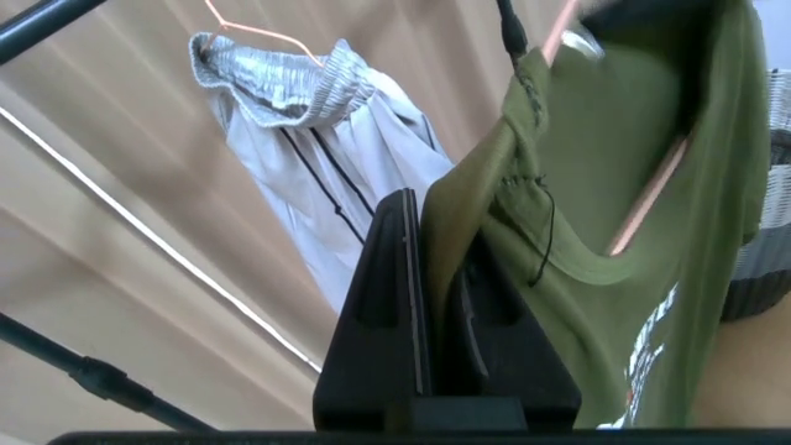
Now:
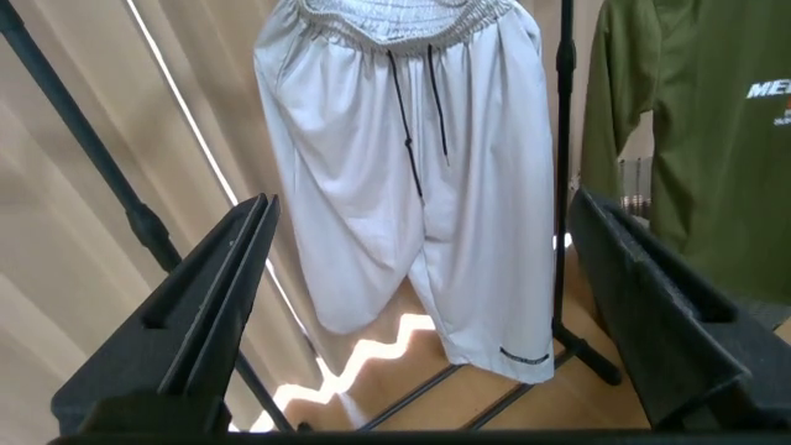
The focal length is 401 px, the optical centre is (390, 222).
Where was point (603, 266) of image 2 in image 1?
on the gripper
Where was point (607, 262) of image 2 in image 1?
on the gripper
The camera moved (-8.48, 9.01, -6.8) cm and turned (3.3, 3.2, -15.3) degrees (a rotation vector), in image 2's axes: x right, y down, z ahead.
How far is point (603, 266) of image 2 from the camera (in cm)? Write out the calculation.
In image 1: it moves with the camera, so can't triangulate
Estimated depth: about 12.6 cm
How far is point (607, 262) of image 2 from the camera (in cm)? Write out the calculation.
In image 1: it moves with the camera, so can't triangulate
Estimated depth: about 12.4 cm
